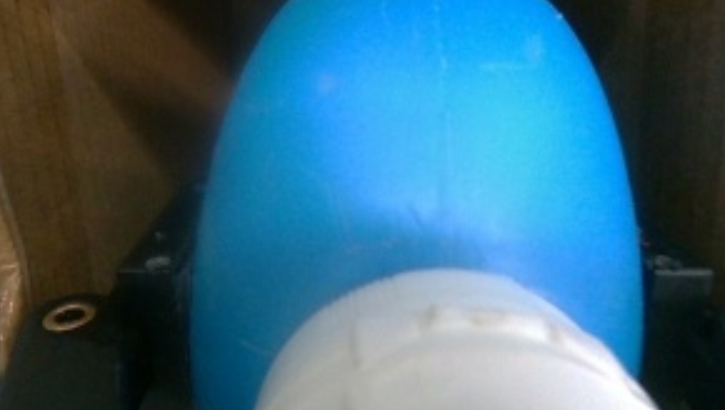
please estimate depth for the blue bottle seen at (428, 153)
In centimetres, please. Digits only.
6.8
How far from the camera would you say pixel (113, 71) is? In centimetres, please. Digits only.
10.1
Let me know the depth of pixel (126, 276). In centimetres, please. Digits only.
7.7
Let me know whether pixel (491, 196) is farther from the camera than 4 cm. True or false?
true
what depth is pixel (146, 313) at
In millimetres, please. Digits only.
78
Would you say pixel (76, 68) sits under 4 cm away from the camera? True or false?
false
